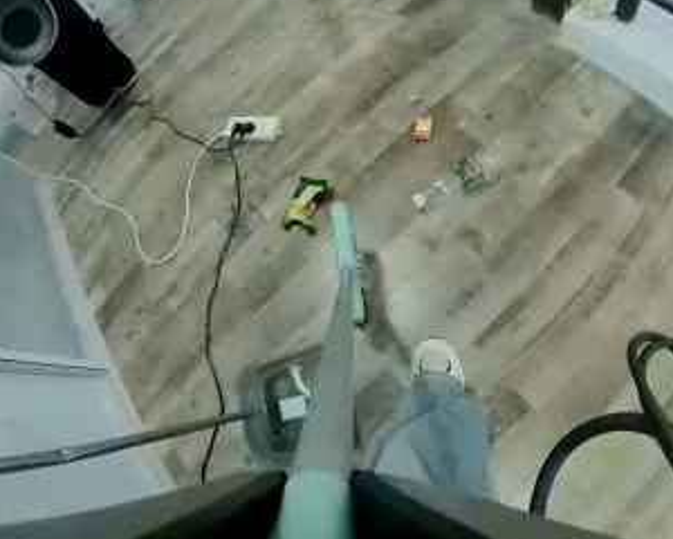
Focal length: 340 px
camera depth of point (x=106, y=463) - 72.8 centimeters
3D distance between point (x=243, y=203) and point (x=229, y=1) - 135.0 centimeters
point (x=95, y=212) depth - 131.7 centimeters
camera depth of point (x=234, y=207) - 105.3 centimeters
